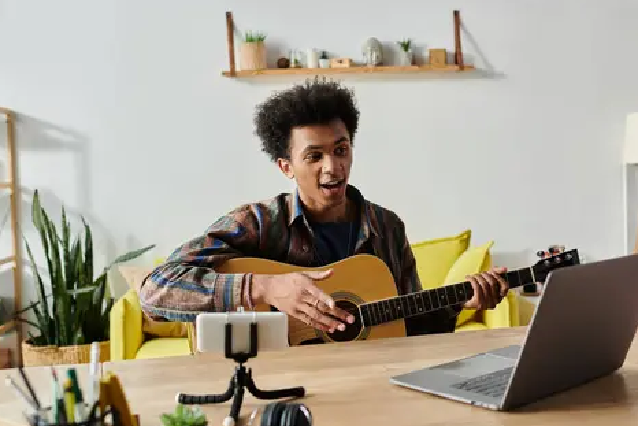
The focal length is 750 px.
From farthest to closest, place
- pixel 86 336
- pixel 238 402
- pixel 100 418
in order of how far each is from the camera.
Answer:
1. pixel 86 336
2. pixel 238 402
3. pixel 100 418

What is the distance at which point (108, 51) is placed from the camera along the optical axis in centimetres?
365

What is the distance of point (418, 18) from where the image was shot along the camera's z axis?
3756 millimetres

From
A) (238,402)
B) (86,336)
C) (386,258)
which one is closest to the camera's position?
(238,402)

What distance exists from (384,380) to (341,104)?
1.02 m

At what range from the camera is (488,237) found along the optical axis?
386cm

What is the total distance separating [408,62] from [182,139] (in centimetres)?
117

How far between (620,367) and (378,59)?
2589 millimetres

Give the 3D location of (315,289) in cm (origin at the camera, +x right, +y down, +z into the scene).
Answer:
(-1, 16, 159)

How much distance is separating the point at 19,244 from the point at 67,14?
113 centimetres

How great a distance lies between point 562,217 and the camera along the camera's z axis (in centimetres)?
390

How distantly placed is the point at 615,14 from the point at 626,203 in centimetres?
99

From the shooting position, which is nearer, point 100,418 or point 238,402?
point 100,418

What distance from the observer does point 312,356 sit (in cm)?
141

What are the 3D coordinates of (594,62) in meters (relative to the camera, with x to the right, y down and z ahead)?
(1.44, -0.78, 3.88)

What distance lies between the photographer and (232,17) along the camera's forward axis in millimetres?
3679

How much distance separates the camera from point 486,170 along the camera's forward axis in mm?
3845

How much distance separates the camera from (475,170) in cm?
384

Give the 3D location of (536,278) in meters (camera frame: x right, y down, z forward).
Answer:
(0.53, 0.16, 1.83)

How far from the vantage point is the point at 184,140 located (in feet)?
12.1

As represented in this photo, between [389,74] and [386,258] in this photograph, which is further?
[389,74]

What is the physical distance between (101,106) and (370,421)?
296 cm

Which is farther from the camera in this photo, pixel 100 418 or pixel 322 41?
pixel 322 41
